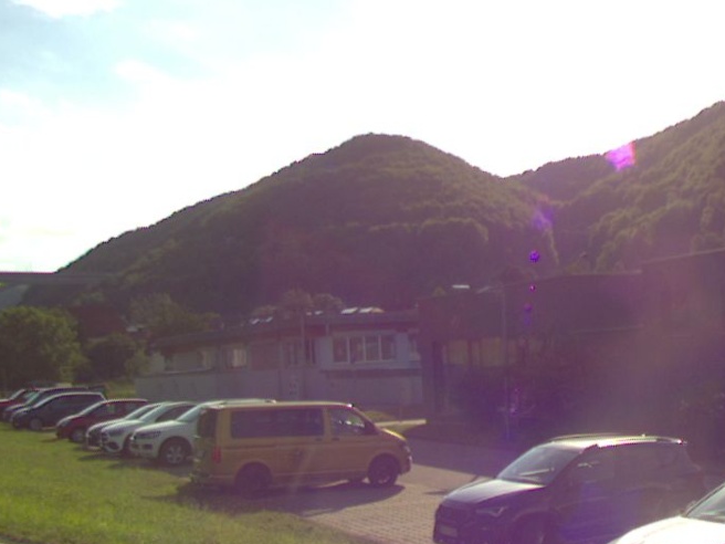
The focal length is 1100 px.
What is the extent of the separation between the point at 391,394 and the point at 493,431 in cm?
1727

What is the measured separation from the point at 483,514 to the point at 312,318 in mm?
45779

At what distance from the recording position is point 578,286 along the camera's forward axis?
116 feet

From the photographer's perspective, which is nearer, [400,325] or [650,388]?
[650,388]

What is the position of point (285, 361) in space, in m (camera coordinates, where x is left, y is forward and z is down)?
(4.38, 66.44, 5.19)

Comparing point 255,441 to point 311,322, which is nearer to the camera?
point 255,441

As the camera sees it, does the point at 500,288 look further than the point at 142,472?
Yes

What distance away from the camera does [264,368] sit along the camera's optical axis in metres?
69.4

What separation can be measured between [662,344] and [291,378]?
36.8 m

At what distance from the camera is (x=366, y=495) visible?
78.8 ft

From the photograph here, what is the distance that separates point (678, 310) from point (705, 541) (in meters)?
21.9

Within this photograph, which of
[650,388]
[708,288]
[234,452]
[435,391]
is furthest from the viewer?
[435,391]

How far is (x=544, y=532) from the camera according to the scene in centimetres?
1474

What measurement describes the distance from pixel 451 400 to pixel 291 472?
1431 cm

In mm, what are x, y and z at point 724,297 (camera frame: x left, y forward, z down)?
(-9692, 28568, 653)

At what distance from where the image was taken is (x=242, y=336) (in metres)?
69.8

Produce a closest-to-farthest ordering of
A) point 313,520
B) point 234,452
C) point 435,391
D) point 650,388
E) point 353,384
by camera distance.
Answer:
point 313,520 → point 234,452 → point 650,388 → point 435,391 → point 353,384

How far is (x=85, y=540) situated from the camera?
10020 mm

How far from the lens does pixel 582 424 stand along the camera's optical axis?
31378 mm

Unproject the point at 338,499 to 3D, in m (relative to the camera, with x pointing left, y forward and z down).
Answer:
(0.46, 23.56, 4.71)

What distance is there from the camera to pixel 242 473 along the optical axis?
77.3 feet

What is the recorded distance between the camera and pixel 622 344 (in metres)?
32.2

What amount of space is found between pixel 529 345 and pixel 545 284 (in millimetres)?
3363
